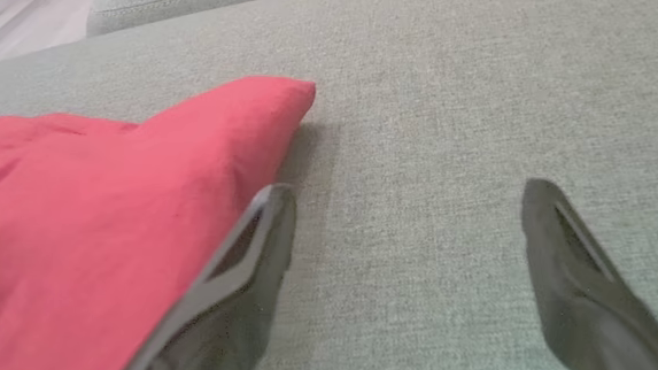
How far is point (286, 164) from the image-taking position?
228 millimetres

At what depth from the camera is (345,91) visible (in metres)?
0.252

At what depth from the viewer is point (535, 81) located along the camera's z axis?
21.8cm

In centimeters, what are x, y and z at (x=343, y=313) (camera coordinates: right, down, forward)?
(0.5, 3.8, 17.0)

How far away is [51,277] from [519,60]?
0.618 feet

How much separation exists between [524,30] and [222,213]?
16.5 cm

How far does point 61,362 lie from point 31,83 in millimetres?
283

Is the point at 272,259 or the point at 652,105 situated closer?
the point at 272,259

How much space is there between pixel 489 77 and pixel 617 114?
56 mm

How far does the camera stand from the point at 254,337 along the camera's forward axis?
0.088 meters

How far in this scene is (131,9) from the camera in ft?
2.040

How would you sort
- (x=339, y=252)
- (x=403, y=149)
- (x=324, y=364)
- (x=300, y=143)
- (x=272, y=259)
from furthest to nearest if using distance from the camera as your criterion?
(x=300, y=143) → (x=403, y=149) → (x=339, y=252) → (x=324, y=364) → (x=272, y=259)

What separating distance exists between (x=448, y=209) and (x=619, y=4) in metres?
0.148

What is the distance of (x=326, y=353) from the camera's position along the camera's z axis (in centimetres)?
16.3

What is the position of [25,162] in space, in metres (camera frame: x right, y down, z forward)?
(-0.107, -0.008, 0.215)

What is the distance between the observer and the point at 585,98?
0.665ft

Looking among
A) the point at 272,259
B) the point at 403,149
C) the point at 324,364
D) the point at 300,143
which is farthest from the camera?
the point at 300,143

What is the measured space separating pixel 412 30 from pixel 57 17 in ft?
5.972

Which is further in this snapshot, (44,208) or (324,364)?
(44,208)

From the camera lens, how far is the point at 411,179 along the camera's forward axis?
7.82 inches

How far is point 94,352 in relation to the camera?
6.08 inches

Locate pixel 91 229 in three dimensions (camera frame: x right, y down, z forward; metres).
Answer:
(-0.070, 0.013, 0.179)
